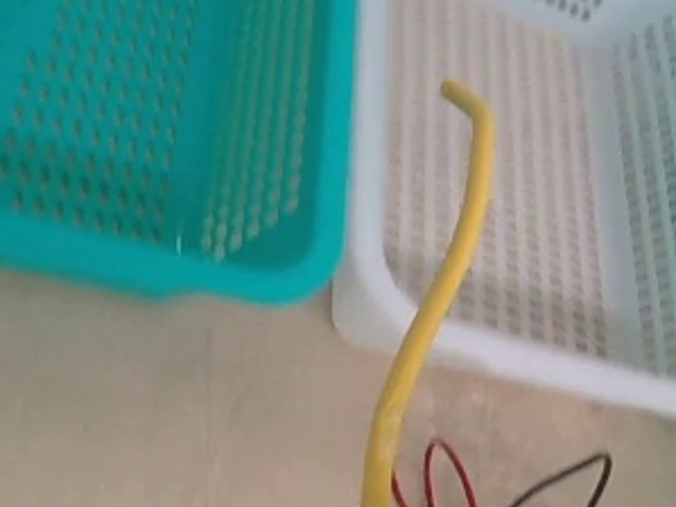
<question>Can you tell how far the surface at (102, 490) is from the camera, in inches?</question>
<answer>14.4</answer>
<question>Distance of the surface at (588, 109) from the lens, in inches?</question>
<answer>23.6</answer>
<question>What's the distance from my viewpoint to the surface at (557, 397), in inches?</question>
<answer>19.4</answer>
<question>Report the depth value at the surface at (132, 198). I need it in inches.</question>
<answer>16.6</answer>
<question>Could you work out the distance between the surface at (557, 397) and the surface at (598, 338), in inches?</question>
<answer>2.0</answer>
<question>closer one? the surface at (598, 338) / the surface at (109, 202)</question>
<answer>surface at (109, 202)</answer>
